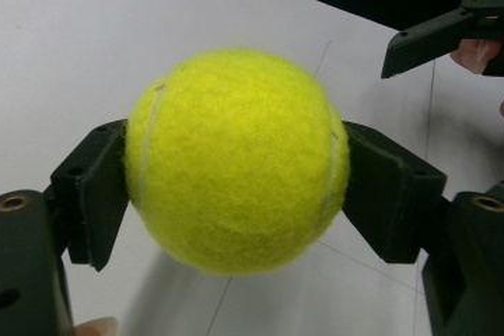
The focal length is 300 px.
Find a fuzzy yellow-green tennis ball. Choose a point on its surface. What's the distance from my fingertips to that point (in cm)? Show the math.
Where the fingertips would meet: pixel (224, 154), depth ≈ 10.8 cm
Fuzzy yellow-green tennis ball: pixel (237, 164), depth ≈ 5.8 cm
Ahead = object depth - fingertip depth = 5.8 - 10.8 = -5.0 cm
Right of the fingertips ≈ 0.0 cm
Down from the fingertips ≈ 0.4 cm
Straight-line distance = √(ahead² + right² + down²) = √((-5.0)² + 0.0² + 0.4²) = 5.0 cm
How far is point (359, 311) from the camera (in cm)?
15.0
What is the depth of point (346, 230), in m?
0.174
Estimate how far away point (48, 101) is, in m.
0.190
